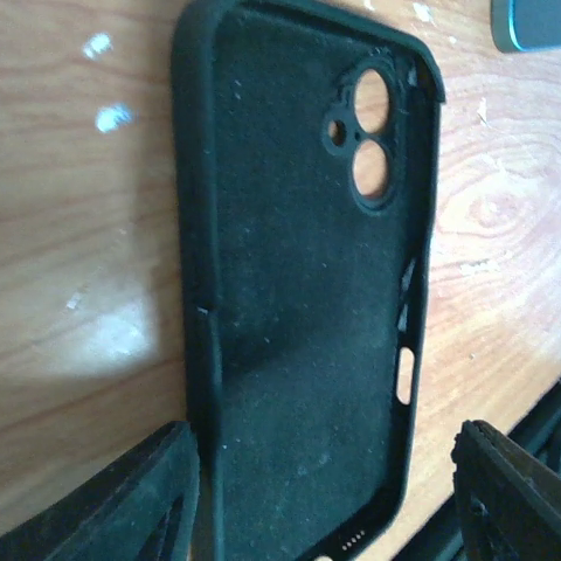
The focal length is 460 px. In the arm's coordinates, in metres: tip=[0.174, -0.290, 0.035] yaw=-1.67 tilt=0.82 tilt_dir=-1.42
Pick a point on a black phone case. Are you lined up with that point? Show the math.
Black phone case: at (306, 271)
Going straight down, the gripper lands at: (256, 409)
Error right in the picture ≈ 0.017 m
Error up in the picture ≈ 0.031 m
Picture right, in the arm's axes = (cos(yaw), sin(yaw)) = (cos(-1.67), sin(-1.67)) = (-0.099, -0.995)
Picture up, in the arm's axes = (-sin(yaw), cos(yaw)) = (0.995, -0.099)
Move = error right * picture right + error up * picture up = 0.017 * (-0.099, -0.995) + 0.031 * (0.995, -0.099) = (0.029, -0.020) m
Goal = tip + move = (0.174, -0.290) + (0.029, -0.020) = (0.203, -0.310) m
Length of the move = sqrt(0.029^2 + (-0.020)^2) = 0.035 m
Lined up (within 0.02 m)? 0.035 >= 0.02, so no
